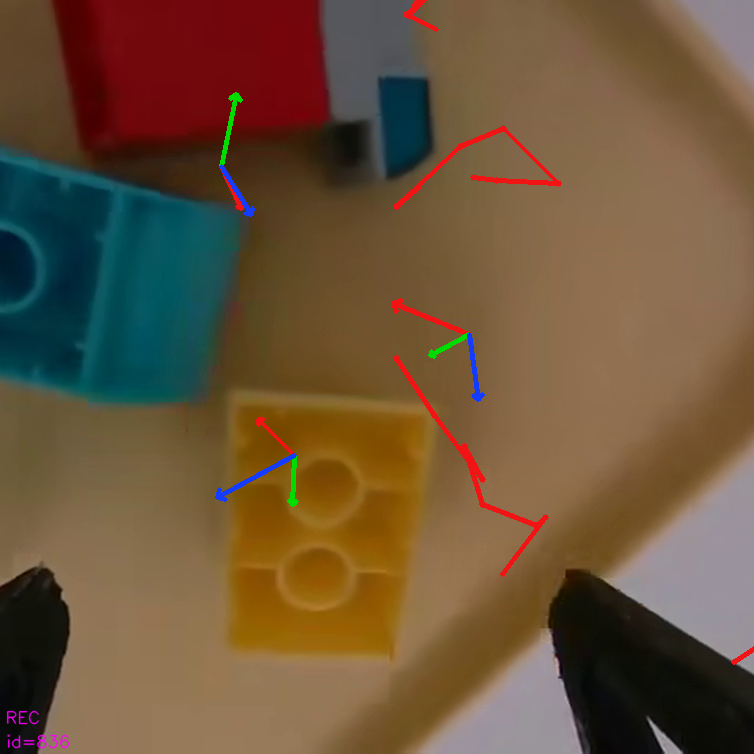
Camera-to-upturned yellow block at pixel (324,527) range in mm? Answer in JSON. {"result_mm": 101}
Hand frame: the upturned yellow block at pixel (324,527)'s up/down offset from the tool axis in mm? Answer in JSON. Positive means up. {"up_mm": 7}
